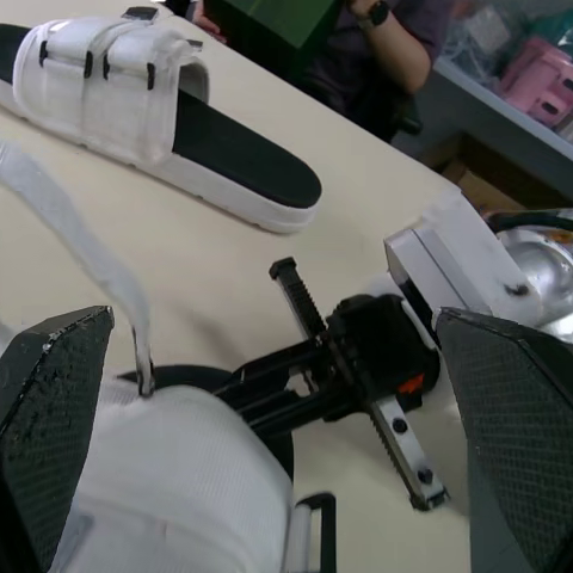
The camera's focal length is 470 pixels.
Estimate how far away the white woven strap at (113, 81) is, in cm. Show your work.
True size ≈ 10.0 cm
Endpoints: (22, 45), (176, 107)
Size in pixels = √((176 − 22)² + (107 − 45)²) = 166 px
Depth = focal length × true size / size in pixels = 470 × 10.0 / 166 = 28.3 cm
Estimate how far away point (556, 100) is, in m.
1.225
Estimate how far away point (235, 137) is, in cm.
34.5
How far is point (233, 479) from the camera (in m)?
0.150
